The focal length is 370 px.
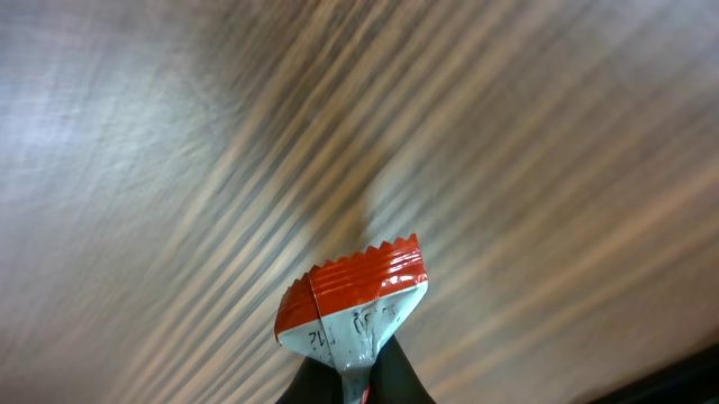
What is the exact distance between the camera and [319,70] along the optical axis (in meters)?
0.068

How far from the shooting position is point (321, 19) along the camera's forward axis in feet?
0.207

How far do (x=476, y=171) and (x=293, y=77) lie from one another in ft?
0.158

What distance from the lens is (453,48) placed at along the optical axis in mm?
69

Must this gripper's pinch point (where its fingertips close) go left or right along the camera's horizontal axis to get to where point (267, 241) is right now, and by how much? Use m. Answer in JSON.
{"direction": "left", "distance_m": 0.023}

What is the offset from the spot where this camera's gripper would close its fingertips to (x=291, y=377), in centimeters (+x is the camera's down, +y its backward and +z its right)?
(3.3, -4.5, -2.5)

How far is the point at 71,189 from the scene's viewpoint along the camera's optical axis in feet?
0.254

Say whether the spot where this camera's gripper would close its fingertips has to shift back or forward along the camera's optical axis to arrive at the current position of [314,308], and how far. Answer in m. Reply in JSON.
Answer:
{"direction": "back", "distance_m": 0.023}

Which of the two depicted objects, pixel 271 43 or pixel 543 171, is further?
pixel 543 171

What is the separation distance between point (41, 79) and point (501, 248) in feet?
0.372

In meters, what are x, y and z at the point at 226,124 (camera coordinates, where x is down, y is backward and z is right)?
(-0.015, -0.073, -0.026)

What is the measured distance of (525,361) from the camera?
15.7cm

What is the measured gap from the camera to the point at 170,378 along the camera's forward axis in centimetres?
12.9

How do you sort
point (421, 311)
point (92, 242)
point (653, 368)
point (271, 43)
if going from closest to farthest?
point (271, 43)
point (92, 242)
point (421, 311)
point (653, 368)

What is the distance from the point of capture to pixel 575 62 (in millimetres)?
74

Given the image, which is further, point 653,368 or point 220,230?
point 653,368

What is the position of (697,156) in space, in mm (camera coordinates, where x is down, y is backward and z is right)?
(-12, -95, 89)

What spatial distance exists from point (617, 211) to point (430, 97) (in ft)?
0.234

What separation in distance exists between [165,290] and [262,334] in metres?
0.035

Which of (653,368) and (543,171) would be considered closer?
(543,171)

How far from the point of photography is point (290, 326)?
0.235 ft

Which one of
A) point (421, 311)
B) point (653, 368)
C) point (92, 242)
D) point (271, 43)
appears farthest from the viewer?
point (653, 368)

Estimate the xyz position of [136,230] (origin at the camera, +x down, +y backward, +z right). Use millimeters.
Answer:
(7, -87, -52)

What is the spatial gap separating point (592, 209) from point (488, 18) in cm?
6.6

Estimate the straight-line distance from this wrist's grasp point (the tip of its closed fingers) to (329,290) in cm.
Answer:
2.9

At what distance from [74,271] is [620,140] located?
0.140m

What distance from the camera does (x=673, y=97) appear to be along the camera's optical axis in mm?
82
